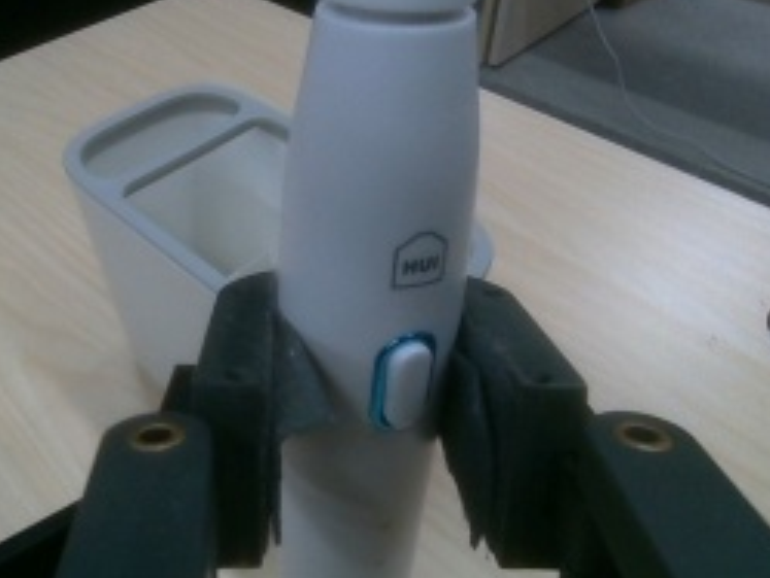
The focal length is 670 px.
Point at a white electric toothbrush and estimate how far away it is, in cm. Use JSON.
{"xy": [385, 119], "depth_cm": 7.4}
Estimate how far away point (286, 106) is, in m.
0.471
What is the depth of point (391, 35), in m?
0.071
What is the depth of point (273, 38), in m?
0.541
